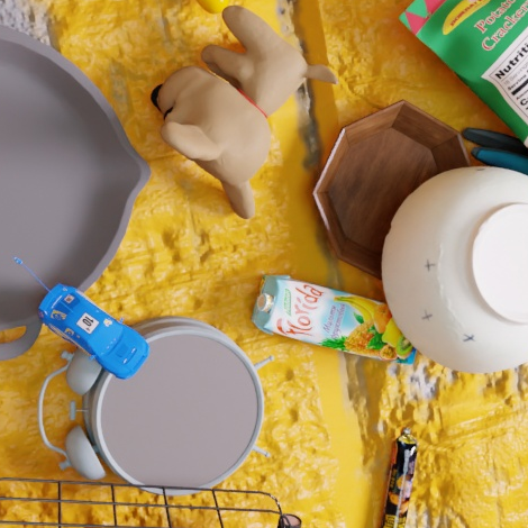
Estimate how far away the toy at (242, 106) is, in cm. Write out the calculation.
Edges: (332, 71), (231, 207)
Real size: about 11.2 cm
Apparent size = sqrt((332 - 231)^2 + (207 - 71)^2) = 169 px
Focal length: about 1030 px
Distance = focal length * real size / apparent size = 1030 * 11.2 / 169 = 68.3 cm
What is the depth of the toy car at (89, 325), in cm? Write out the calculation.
Edges: (13, 260), (148, 356)
Real size: about 10.4 cm
Apparent size = sqrt((148 - 13)^2 + (356 - 260)^2) = 166 px
Distance = focal length * real size / apparent size = 1030 * 10.4 / 166 = 64.5 cm
